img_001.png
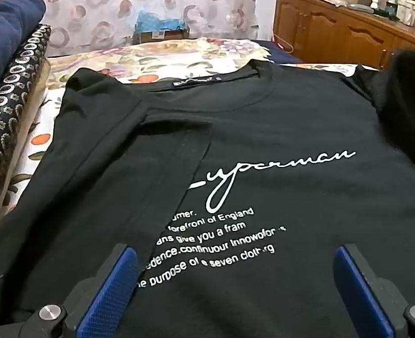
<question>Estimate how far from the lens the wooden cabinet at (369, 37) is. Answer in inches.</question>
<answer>roughly 50.3 inches</answer>
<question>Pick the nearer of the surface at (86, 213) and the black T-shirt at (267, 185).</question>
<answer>the surface at (86, 213)</answer>
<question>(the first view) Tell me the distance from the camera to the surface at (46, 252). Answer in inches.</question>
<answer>roughly 6.7 inches</answer>
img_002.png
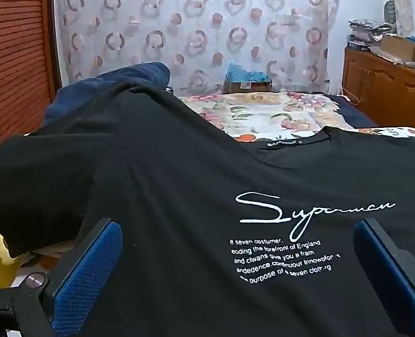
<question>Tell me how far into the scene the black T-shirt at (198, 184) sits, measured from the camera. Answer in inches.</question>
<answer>roughly 11.7 inches</answer>
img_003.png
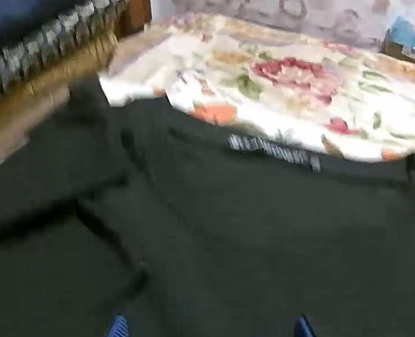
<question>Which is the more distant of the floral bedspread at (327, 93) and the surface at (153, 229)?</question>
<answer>the floral bedspread at (327, 93)</answer>
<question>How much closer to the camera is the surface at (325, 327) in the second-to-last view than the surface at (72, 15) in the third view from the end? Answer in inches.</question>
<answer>57.3 inches</answer>
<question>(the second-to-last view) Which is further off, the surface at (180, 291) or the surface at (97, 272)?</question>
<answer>the surface at (180, 291)</answer>
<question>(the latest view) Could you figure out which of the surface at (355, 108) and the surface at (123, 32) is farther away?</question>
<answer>the surface at (123, 32)</answer>
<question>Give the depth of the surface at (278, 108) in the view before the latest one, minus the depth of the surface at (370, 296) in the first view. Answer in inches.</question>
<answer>46.8 inches</answer>
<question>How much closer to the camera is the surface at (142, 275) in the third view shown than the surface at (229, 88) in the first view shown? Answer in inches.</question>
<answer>6.4 inches</answer>
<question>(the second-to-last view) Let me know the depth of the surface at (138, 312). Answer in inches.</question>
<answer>roughly 7.5 inches</answer>
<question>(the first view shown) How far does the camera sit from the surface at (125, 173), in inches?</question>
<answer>roughly 8.9 inches</answer>
